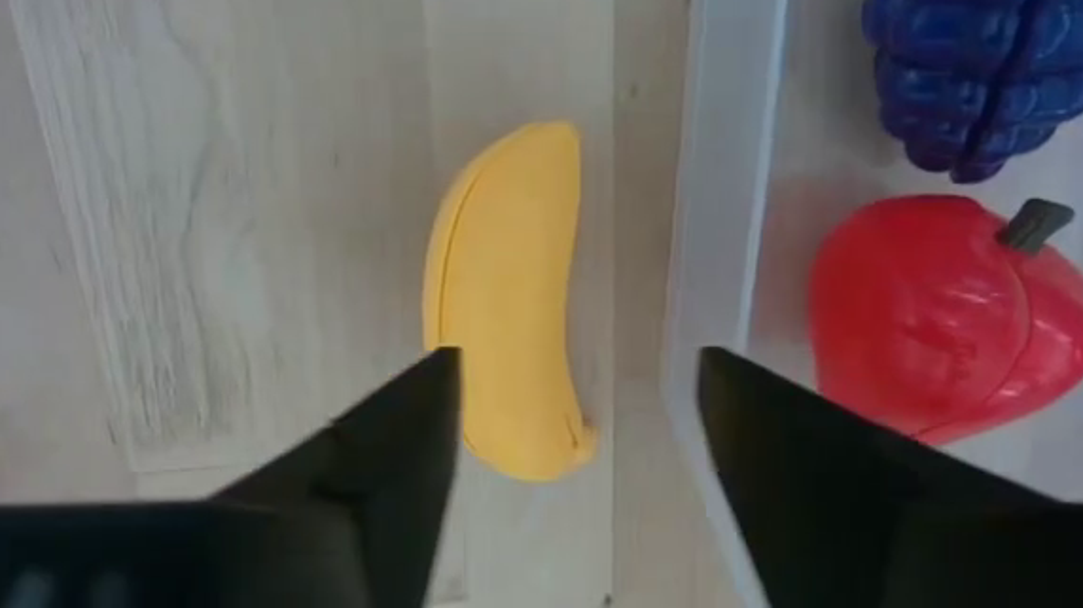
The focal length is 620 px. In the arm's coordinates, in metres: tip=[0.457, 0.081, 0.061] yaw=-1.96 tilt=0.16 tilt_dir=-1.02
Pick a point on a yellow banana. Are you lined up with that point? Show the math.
Yellow banana: at (500, 250)
Where the gripper would land: (558, 318)
Offset right in the image ≈ -0.014 m
Offset up in the image ≈ 0.018 m
Image right, in the arm's axes = (cos(yaw), sin(yaw)) = (cos(-1.96), sin(-1.96)) = (-0.379, -0.925)
Image up, in the arm's axes = (-sin(yaw), cos(yaw)) = (0.925, -0.379)
Move = offset right × image right + offset up × image up = -0.014 × (-0.379, -0.925) + 0.018 × (0.925, -0.379) = (0.022, 0.006) m
Goal = tip + move = (0.457, 0.081) + (0.022, 0.006) = (0.479, 0.087) m
Length of the move = √(0.022² + 0.006²) = 0.023 m
Lined up (within 0.02 m)? 0.023 ≥ 0.02, so no
